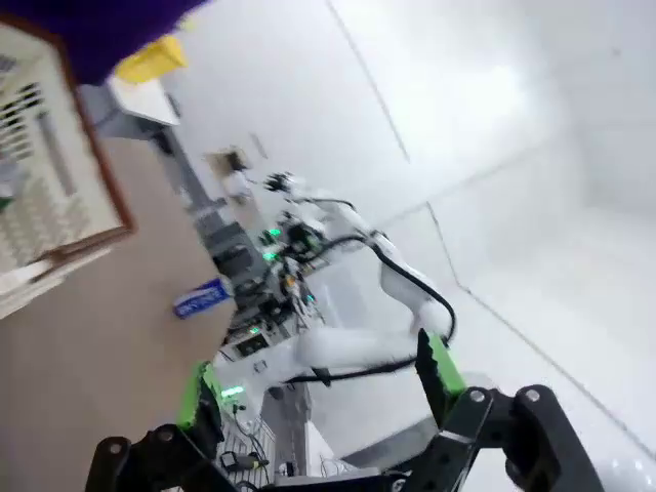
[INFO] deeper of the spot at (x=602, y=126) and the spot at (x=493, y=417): The spot at (x=602, y=126).
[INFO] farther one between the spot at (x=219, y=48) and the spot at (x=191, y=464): The spot at (x=219, y=48).
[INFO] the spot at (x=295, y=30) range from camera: 3.8 m.
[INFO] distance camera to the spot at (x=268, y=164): 4.3 m.
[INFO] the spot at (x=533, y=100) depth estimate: 4.2 m.
